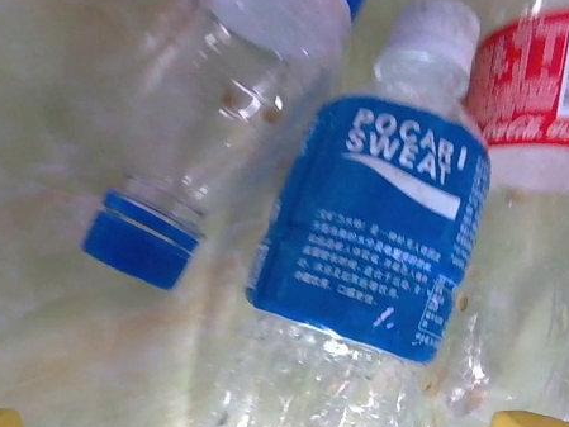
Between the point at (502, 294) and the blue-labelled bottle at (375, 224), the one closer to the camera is the blue-labelled bottle at (375, 224).
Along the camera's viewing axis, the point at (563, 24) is 6.6 in out.
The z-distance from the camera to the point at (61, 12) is 6.6 in.
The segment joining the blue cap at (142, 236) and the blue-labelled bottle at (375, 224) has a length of 2.5 in.
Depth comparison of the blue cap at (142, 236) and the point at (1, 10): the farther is the point at (1, 10).
